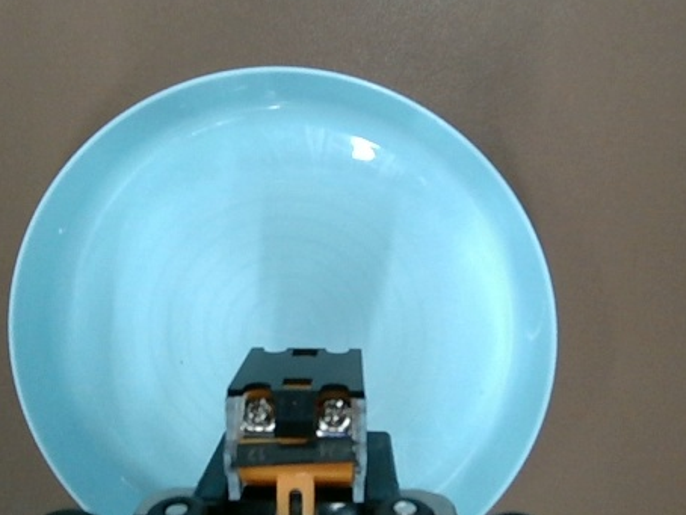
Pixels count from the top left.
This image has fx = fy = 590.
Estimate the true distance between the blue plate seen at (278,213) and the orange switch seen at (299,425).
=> Approximately 0.098 m
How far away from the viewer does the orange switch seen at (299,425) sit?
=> Approximately 0.123 m
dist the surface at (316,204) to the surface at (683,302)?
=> Approximately 0.140 m
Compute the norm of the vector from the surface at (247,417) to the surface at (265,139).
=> Approximately 0.105 m
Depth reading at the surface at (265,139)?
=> Approximately 0.200 m
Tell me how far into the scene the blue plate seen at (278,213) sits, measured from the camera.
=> Approximately 0.206 m
